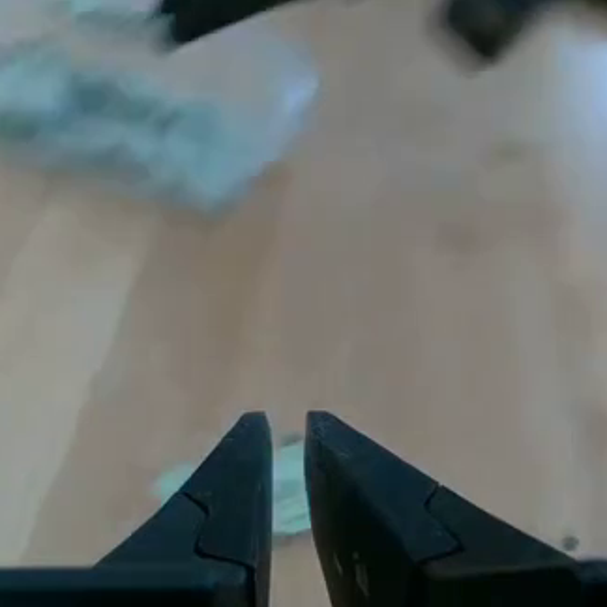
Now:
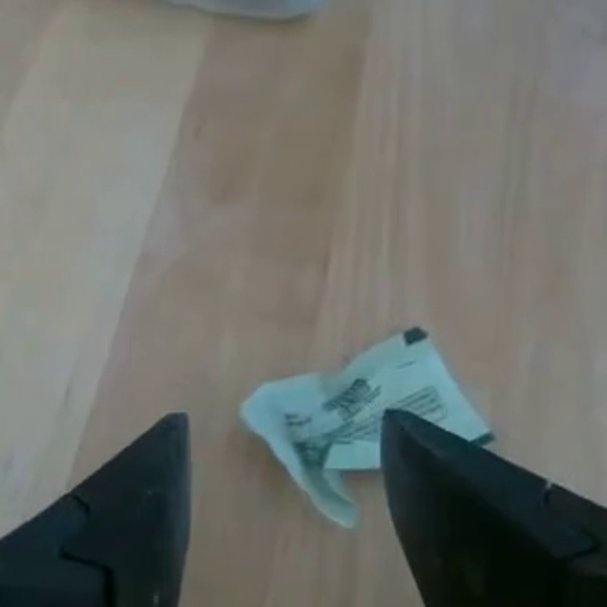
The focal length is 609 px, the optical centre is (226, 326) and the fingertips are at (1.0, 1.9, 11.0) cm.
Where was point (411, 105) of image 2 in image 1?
[296, 273]
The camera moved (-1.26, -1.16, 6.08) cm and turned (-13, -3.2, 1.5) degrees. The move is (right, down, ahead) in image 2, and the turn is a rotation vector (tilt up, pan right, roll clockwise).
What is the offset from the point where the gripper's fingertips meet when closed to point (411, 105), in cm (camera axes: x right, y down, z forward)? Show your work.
In image 1: (296, 273)
Lens distortion: small
Corrected for the turn = (296, 273) rotated by (13, 3.2, -1.5) degrees = (332, 125)
Parallax in x = 332 − 411 = -79 px
Pixels from centre = 332 − 226 = 106 px
Depth = (focal length × move right − pixels from centre × move ahead) ÷ parallax = (609 × (-1.26) − 106 × 6.08) ÷ (-79) = (-767.34 − 644.48) ÷ (-79) = -1411.82 ÷ (-79) = 17.9 cm
Right of the camera = (x − centre x) × depth ÷ focal length = (411 − 226) × 17.9 ÷ 609 = 5.4 cm
Down from the camera = (y − centre y) × depth ÷ focal length = (105 − 326) × 17.9 ÷ 609 = -6.5 cm
Offset = (right, down, depth) − fingertips = (5.4, -6.5, 17.9) − (1.0, 1.9, 11.0) = (4.4, -8.4, 6.9) cm
Between the fingers? no
